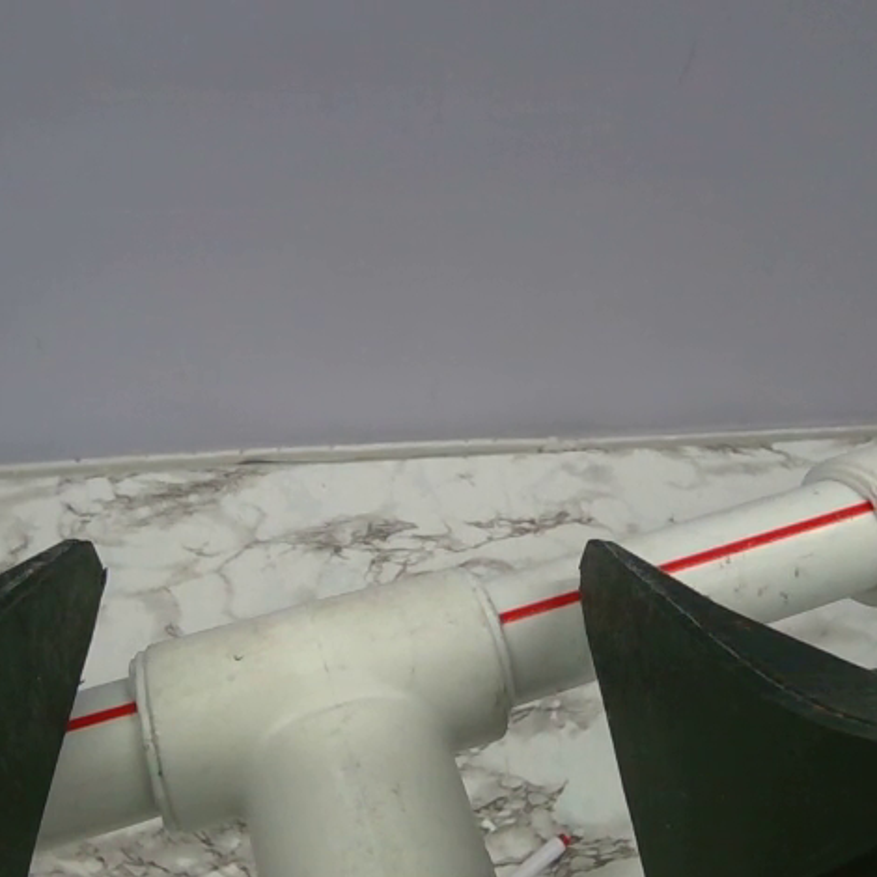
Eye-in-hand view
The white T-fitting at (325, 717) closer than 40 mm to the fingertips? yes
